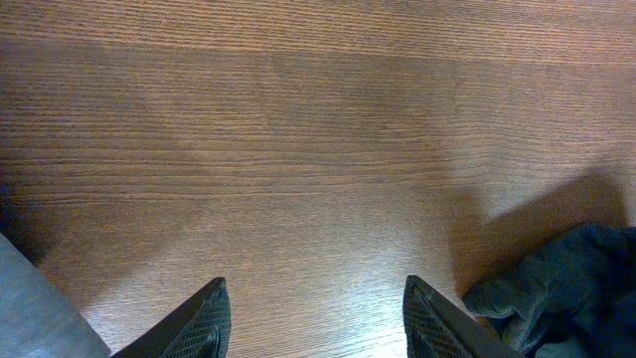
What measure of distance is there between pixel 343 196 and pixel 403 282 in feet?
0.322

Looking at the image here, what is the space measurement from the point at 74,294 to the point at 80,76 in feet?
0.489

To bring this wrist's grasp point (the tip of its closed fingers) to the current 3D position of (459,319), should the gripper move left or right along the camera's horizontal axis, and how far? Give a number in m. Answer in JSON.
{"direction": "right", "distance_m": 0.030}

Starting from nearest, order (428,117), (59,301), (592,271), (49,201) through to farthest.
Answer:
(59,301) → (49,201) → (428,117) → (592,271)

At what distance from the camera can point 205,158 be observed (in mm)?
229

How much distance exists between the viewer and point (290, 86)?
0.773 feet

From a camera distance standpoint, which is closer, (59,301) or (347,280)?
(59,301)

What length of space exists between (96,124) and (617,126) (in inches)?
17.73

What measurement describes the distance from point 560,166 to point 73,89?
1.321 ft

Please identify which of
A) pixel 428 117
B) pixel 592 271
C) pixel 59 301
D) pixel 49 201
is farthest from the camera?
pixel 592 271

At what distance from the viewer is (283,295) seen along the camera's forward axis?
0.259m

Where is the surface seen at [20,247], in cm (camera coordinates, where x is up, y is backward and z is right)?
(-4.5, -21.1, -19.7)

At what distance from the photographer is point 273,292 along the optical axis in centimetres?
25.6

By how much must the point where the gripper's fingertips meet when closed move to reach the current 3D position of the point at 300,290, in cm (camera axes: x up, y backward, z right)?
(-5.6, -16.6, -1.4)

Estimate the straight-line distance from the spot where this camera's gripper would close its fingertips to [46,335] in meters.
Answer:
0.140

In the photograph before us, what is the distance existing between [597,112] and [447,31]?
0.178 meters

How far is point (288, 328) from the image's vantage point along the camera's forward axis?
0.866 feet

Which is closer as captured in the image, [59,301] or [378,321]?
[59,301]

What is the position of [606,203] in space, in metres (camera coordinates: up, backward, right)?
(-0.024, -0.324, 0.292)

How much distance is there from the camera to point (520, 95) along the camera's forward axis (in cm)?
28.2

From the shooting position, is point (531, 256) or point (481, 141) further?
point (531, 256)

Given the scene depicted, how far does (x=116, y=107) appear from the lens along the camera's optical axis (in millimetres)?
212

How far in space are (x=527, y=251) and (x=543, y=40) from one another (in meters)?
0.193

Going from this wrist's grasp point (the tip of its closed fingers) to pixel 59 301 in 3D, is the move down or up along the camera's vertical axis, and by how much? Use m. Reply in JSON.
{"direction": "down", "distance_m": 0.026}

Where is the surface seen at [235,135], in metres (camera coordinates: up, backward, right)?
(0.031, -0.232, -0.060)

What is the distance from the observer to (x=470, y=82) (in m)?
0.269

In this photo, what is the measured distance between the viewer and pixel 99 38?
0.204 m
